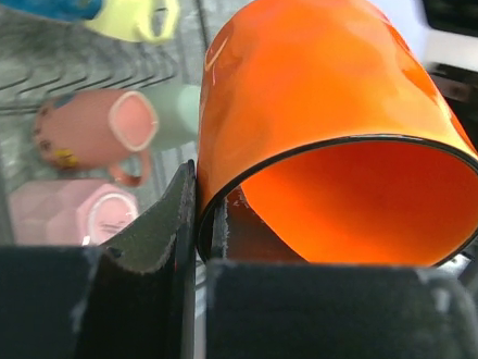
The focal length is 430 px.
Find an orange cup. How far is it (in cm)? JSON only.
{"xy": [369, 163], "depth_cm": 16.5}
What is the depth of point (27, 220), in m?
0.339
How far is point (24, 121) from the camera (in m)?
0.431
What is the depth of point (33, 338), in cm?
3.0
